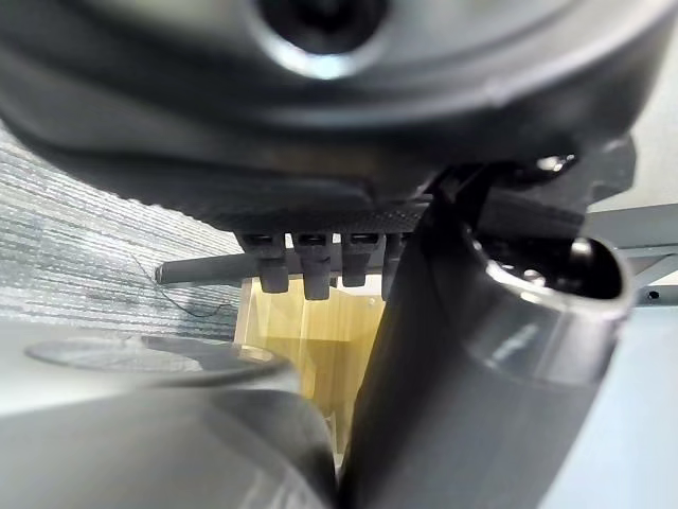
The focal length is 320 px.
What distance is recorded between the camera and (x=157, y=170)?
0.060 meters

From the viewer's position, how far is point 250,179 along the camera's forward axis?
0.199 ft

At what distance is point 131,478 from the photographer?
0.070 metres

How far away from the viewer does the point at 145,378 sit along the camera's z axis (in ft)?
0.467

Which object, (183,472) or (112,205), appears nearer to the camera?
(183,472)

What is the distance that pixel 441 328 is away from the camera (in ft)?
0.202

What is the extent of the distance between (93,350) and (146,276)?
1.698 ft

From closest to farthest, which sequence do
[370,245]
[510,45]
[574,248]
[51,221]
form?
[510,45] → [574,248] → [370,245] → [51,221]

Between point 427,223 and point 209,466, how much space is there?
7.7cm

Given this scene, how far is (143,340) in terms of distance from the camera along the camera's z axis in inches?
12.42

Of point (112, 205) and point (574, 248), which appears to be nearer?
point (574, 248)

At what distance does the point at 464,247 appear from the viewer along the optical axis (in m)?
0.059

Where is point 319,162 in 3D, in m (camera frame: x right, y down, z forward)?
(-0.006, -0.019, 0.058)

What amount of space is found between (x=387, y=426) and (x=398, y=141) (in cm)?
6.0

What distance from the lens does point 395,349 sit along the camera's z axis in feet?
0.237

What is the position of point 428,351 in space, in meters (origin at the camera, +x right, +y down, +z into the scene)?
(0.015, 0.017, 0.064)

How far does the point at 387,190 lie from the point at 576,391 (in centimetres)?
5.2

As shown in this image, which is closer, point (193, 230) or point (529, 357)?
point (529, 357)

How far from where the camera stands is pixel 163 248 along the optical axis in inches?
28.26

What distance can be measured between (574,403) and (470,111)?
5.6 cm

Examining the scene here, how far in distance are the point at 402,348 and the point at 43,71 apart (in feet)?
0.249

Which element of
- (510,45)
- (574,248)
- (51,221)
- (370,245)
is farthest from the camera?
(51,221)

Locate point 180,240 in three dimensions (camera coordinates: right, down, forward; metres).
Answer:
(-0.401, -0.065, 0.745)
